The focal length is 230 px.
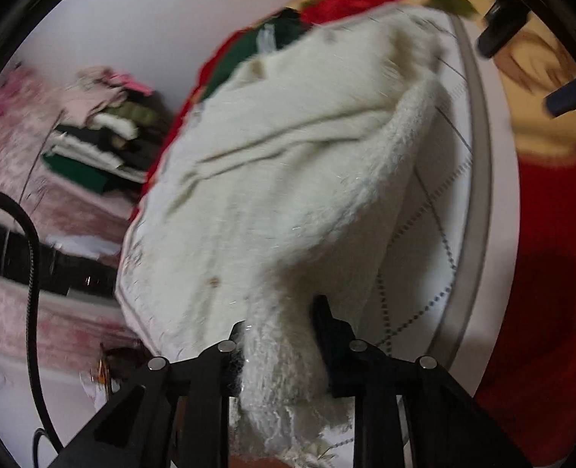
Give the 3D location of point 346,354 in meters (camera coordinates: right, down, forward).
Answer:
(0.021, 0.043, 0.073)

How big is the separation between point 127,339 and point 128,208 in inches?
45.10

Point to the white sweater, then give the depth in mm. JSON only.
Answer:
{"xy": [273, 181], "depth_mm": 275}

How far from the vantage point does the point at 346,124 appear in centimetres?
22.8

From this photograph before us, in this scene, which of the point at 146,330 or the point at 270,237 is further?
the point at 146,330

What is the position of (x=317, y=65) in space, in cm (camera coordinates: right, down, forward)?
(4.6, -26.7, 29.6)

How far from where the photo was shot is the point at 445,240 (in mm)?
144

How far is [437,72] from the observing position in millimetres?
177

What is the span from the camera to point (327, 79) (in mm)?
273

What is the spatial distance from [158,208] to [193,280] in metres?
0.350

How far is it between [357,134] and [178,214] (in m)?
0.380

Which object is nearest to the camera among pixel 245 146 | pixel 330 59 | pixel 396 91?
pixel 396 91

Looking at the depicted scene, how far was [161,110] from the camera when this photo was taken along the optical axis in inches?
64.22

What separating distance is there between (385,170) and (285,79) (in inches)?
13.11

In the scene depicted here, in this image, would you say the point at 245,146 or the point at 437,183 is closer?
the point at 437,183

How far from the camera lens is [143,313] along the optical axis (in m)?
0.433

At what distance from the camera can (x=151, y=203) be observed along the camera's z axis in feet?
2.049

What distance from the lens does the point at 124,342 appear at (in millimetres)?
1515
